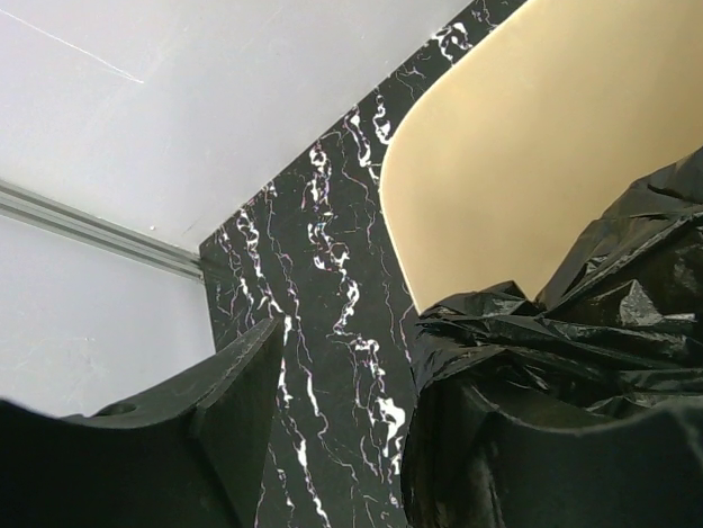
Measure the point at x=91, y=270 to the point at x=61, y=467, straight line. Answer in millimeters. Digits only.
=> 656
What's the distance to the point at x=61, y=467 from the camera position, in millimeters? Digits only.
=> 45
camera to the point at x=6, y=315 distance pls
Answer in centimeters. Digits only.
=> 48.6
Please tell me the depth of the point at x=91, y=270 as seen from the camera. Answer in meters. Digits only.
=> 0.609
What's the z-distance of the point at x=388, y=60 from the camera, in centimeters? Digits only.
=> 59.9
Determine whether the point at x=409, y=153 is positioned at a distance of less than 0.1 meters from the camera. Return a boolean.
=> False
